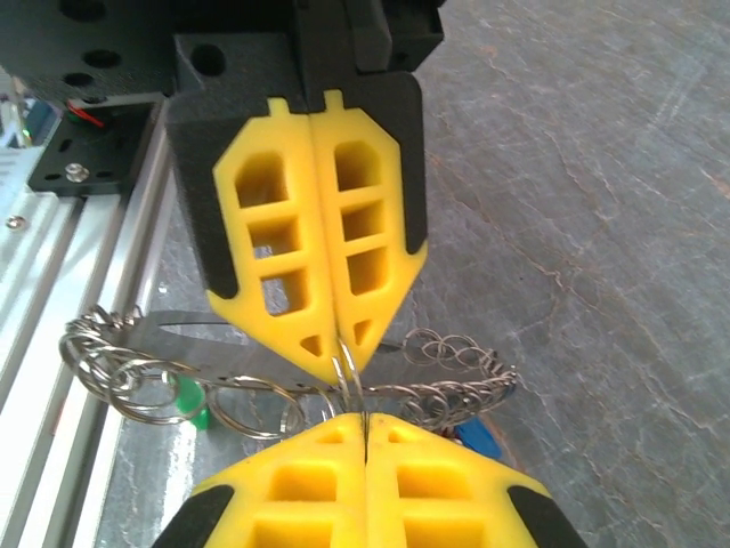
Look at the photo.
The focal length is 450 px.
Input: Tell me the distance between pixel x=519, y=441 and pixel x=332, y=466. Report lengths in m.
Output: 0.170 metres
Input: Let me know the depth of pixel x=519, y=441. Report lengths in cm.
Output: Estimated at 21.2 centimetres.
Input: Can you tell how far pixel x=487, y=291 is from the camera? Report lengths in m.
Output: That's 0.264 metres.
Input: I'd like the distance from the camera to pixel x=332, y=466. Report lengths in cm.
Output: 7.1 centimetres.
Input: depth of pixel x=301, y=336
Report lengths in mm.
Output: Maybe 100 millimetres.
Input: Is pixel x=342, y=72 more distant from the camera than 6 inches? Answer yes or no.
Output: No
